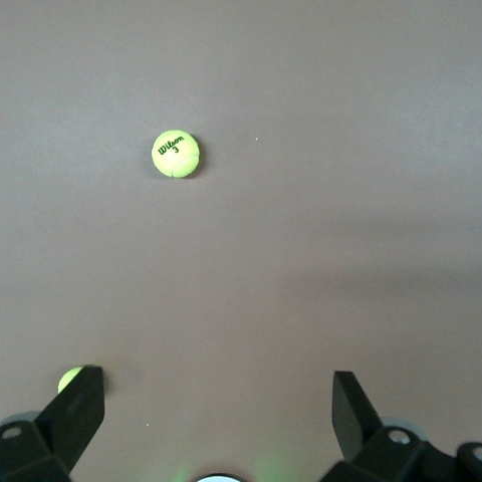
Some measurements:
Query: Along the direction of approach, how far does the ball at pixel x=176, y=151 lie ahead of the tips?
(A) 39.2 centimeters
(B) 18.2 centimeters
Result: (A)
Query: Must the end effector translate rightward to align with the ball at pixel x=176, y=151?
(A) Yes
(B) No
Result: (B)
